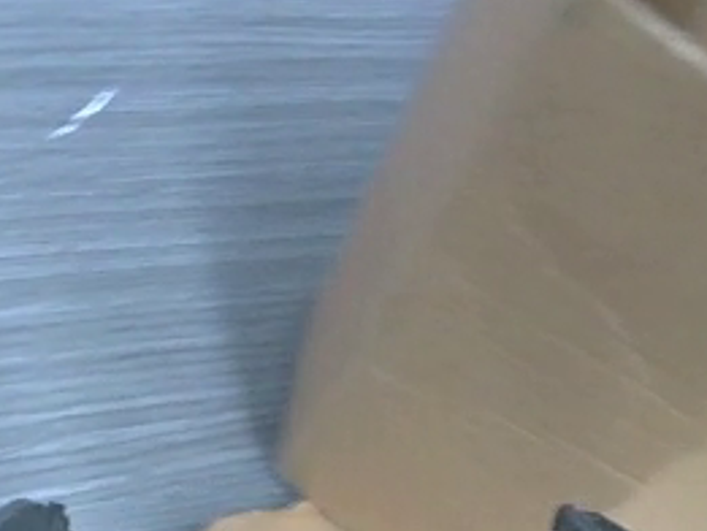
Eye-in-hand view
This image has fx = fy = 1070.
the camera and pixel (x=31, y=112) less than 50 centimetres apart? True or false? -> true
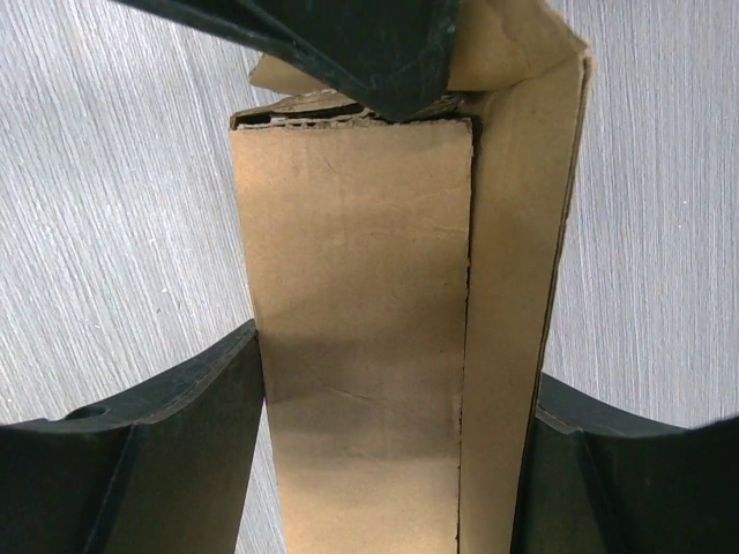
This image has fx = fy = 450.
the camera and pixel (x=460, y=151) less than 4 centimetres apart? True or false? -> false
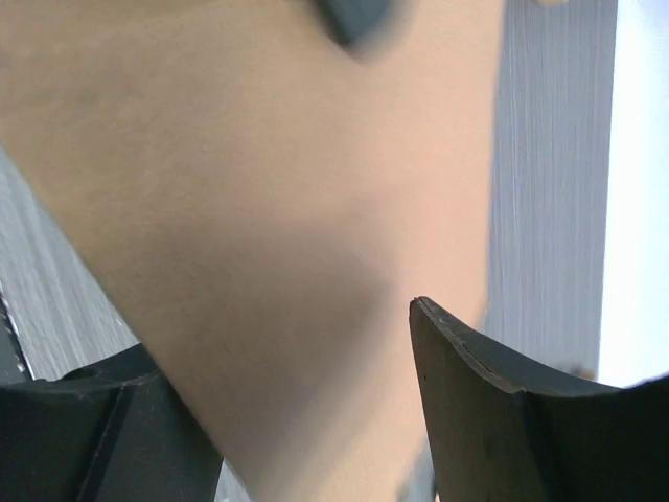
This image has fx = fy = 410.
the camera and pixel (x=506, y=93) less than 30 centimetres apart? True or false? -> false
